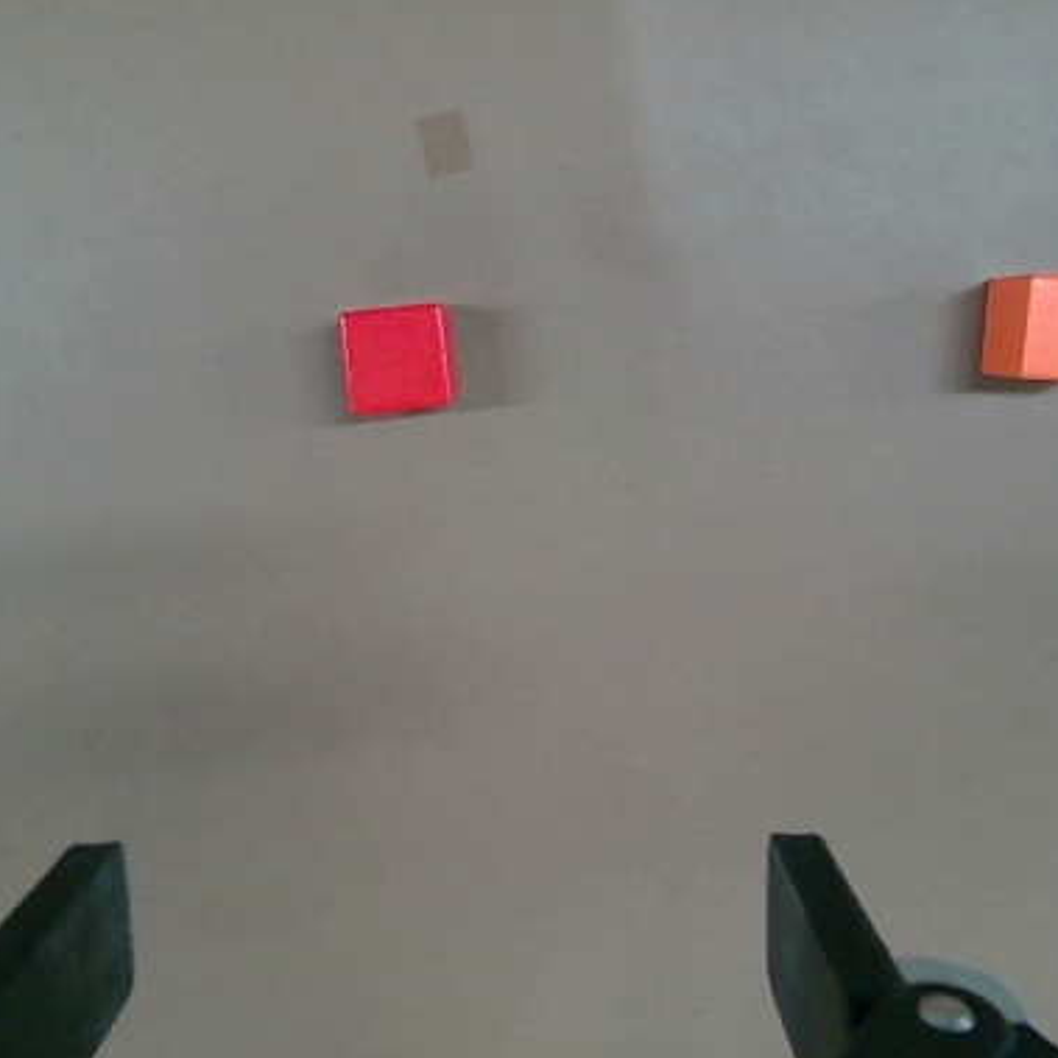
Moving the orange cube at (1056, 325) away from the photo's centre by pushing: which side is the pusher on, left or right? Left.
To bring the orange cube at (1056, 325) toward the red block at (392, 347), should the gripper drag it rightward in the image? No.
